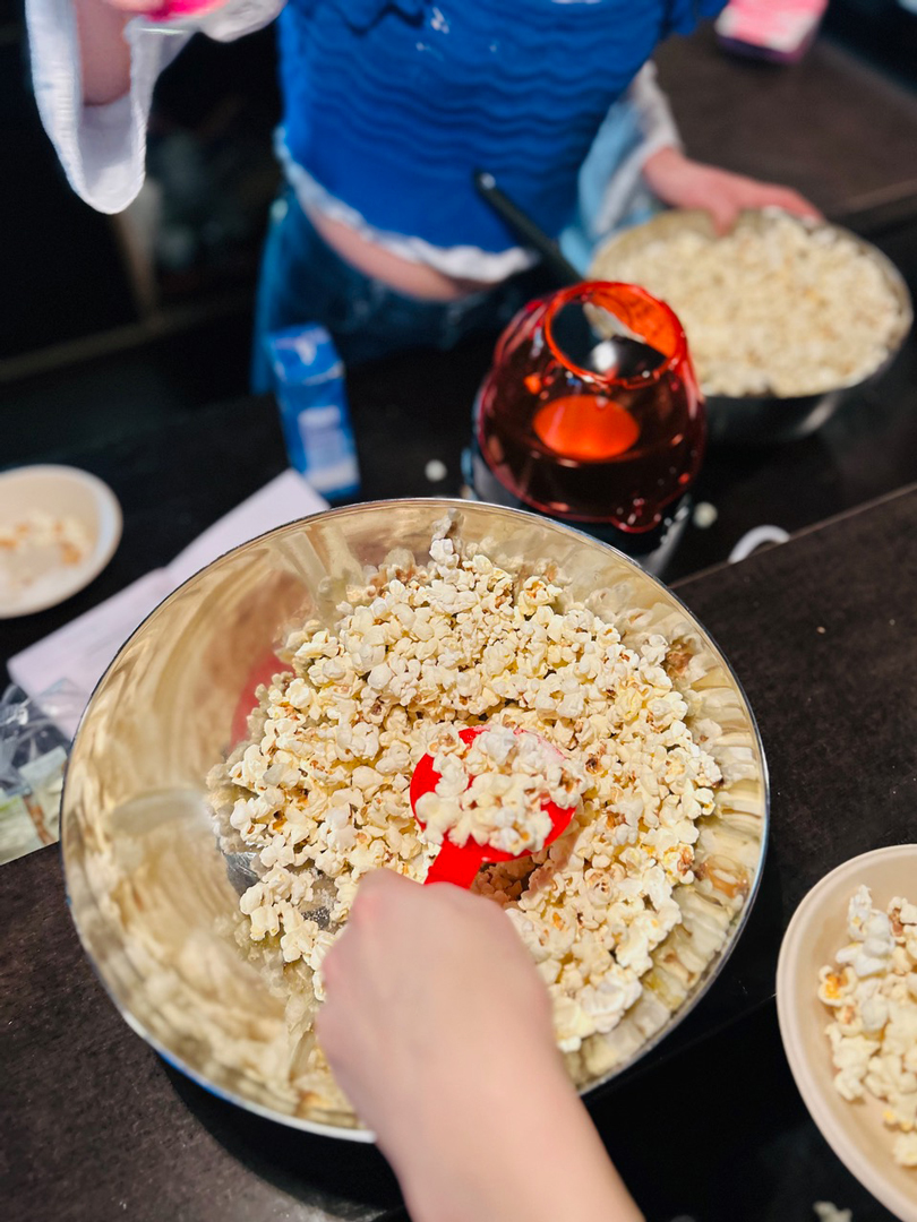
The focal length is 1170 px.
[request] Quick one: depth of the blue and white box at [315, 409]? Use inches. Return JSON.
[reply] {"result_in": 34.6}
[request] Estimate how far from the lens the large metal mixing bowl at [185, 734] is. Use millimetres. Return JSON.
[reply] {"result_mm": 648}
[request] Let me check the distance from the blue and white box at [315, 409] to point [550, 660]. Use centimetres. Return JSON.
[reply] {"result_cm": 31.6}
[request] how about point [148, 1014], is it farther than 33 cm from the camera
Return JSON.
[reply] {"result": true}
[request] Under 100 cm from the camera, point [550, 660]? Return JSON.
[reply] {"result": true}
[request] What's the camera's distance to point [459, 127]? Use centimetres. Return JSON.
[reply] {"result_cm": 91.1}
